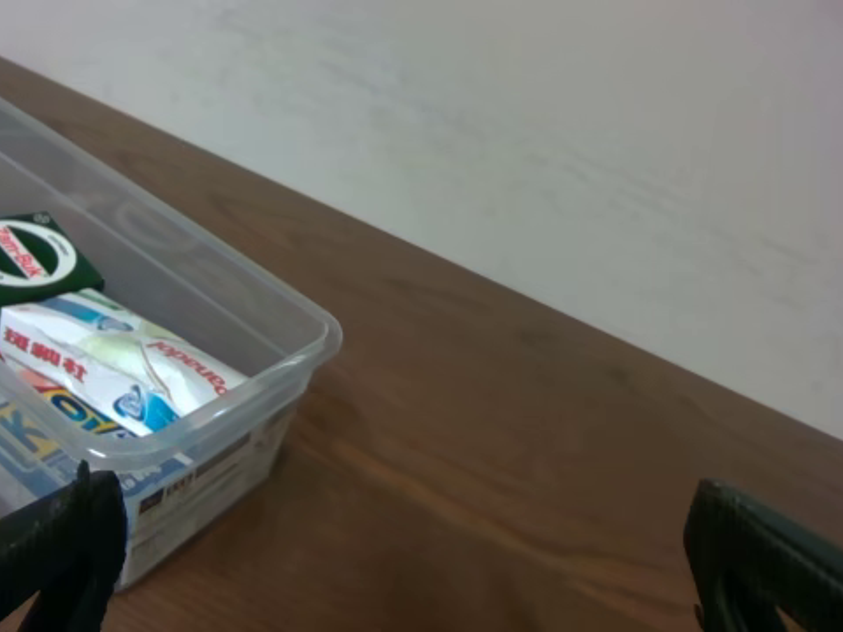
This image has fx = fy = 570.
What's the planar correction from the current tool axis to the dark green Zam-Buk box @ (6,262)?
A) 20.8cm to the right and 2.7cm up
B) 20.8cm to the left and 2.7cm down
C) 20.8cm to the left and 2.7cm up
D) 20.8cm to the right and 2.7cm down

B) 20.8cm to the left and 2.7cm down

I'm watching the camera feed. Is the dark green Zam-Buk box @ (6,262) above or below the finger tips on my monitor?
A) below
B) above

B) above

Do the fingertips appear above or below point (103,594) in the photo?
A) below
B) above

B) above

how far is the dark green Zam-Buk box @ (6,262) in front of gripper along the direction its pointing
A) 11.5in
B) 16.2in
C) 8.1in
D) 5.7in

C) 8.1in

